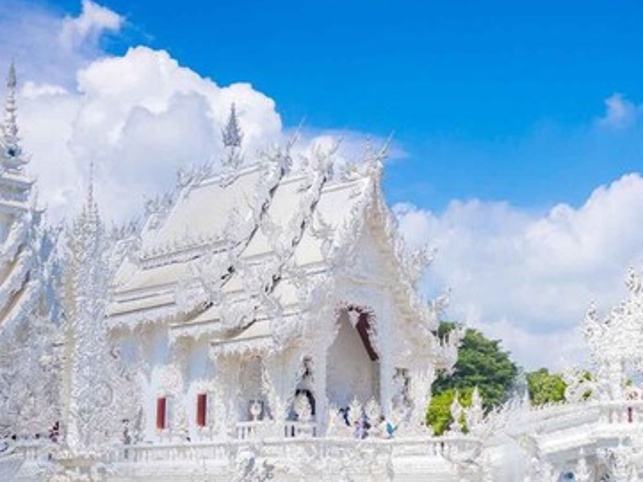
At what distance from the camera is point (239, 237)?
104ft

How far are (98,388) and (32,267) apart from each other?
8.04 meters

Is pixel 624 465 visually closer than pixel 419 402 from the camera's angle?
Yes

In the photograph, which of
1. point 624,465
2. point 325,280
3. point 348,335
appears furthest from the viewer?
point 348,335

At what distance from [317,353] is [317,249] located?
309 centimetres

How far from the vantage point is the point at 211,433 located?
28.4 m

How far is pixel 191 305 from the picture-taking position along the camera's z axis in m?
30.9

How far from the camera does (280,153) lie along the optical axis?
3453cm

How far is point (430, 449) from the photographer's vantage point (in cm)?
2222

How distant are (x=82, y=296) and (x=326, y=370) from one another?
7.71 metres

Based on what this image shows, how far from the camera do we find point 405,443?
22.4 m

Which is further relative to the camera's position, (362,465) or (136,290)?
(136,290)

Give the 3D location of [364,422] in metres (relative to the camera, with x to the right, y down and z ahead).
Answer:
(1.23, 5.27, 28.54)

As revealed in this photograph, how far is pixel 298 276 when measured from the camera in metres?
27.7

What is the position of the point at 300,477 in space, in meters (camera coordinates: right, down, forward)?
(-0.44, 4.86, 20.21)

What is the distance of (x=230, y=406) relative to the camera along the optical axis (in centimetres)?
2997

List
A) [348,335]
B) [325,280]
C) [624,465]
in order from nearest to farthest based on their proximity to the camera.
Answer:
[624,465]
[325,280]
[348,335]

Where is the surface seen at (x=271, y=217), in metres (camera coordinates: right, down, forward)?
(-1.53, -0.70, 32.49)

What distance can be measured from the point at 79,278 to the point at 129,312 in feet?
19.3

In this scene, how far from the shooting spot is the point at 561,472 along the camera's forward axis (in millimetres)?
23895

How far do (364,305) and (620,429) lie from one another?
9.71 meters

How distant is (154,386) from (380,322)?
7715 millimetres

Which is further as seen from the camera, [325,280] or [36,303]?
[36,303]
